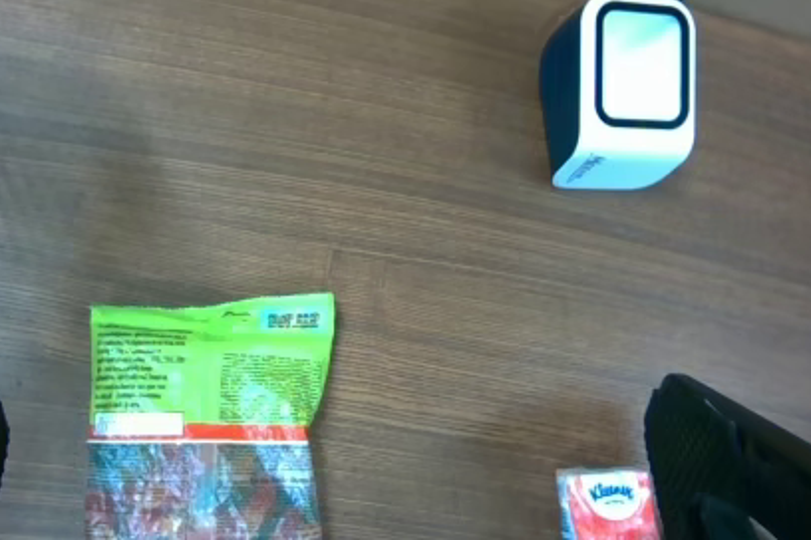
the white barcode scanner L-R distance from jaws	19.4 centimeters to the right
the green snack bag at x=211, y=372 sideways correction	6.4 centimeters to the left
the green snack bag range from camera	36.3 centimeters
jaw tips to the white barcode scanner forward along the gripper's axis	35.1 centimeters
